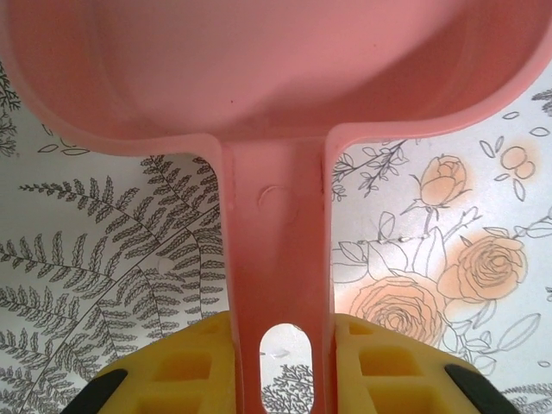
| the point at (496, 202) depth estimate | 5 in |
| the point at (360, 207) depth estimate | 5 in |
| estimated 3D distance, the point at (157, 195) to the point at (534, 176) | 5 in |
